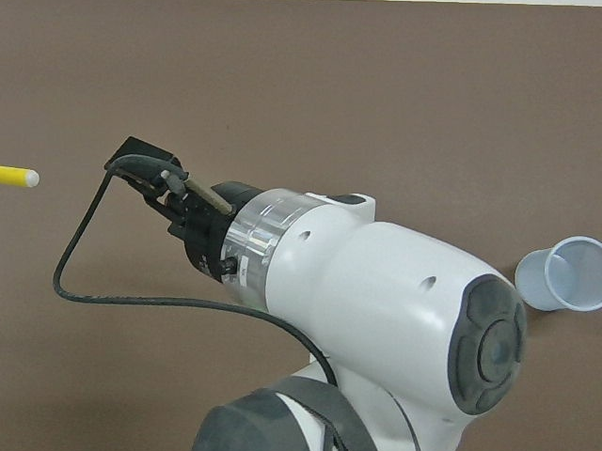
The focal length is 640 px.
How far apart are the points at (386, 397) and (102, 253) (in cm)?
57.6
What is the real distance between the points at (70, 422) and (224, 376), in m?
0.211
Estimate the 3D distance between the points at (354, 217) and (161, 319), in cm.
50.0
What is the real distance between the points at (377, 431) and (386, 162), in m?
0.596
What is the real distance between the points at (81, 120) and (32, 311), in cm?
27.2
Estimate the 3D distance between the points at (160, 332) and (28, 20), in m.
0.485
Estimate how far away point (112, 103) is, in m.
0.912
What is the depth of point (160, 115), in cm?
91.1
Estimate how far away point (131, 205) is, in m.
0.889
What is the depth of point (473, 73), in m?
0.925
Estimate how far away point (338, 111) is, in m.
0.917
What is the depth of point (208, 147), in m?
0.899
